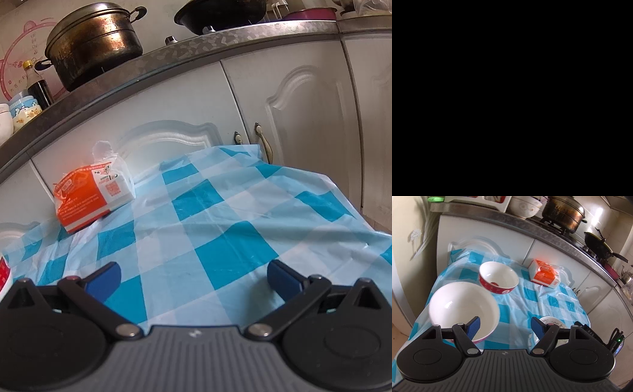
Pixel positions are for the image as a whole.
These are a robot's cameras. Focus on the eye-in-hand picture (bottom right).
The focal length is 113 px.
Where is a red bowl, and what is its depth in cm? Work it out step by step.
Location: (499, 278)
Opposite edges: (478, 273), (518, 283)
Size in the image = sqrt((518 - 478)**2 + (283 - 273)**2) = 41 px
Actual size ~ 11.3 cm
Depth = focal length * actual size / size in the image = 113 * 11.3 / 41 = 31.1 cm
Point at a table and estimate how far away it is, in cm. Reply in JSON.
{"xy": [542, 298], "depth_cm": 39.8}
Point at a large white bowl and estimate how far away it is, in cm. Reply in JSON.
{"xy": [462, 307], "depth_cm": 22.2}
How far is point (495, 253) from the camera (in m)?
0.45
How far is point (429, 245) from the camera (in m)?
0.44
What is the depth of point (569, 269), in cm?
50.4
